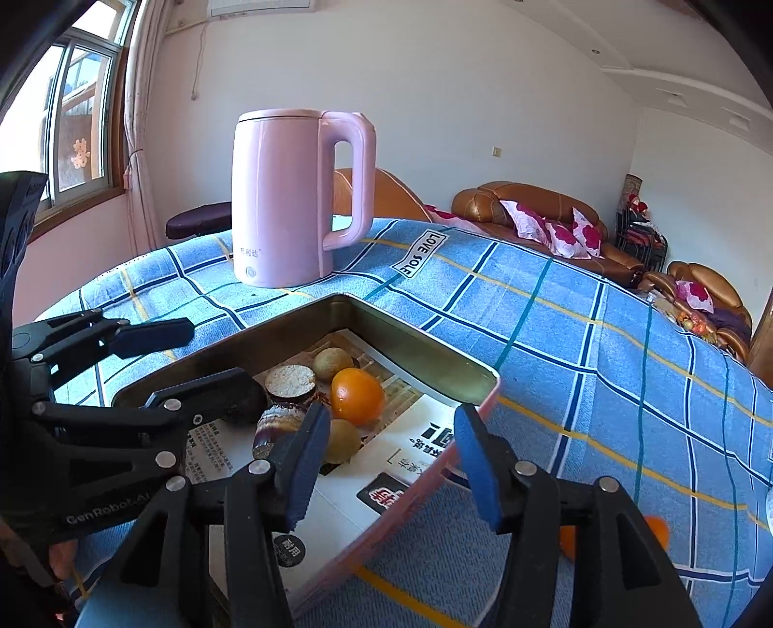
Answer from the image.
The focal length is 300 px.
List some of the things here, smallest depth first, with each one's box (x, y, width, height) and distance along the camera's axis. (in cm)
- wrapped round snack: [253, 403, 52, 56]; 14.5 cm
- round brown fruit: [324, 419, 37, 45]; 15.7 cm
- wrapped round snack: [265, 365, 51, 38]; 17.2 cm
- orange fruit: [330, 368, 56, 58]; 17.5 cm
- rectangular metal tray: [113, 294, 387, 322]; 19.9 cm
- round brown fruit: [312, 347, 42, 35]; 20.2 cm
- pink electric kettle: [232, 109, 144, 179]; 27.6 cm
- brown leather sofa: [333, 168, 97, 54]; 107.8 cm
- pink floral pillow: [424, 205, 65, 31]; 133.3 cm
- pink floral pillow: [500, 200, 50, 48]; 193.1 cm
- pink floral pillow: [546, 222, 45, 37]; 202.4 cm
- brown leather sofa: [451, 181, 193, 106]; 211.6 cm
- pink floral pillow: [572, 208, 29, 49]; 230.3 cm

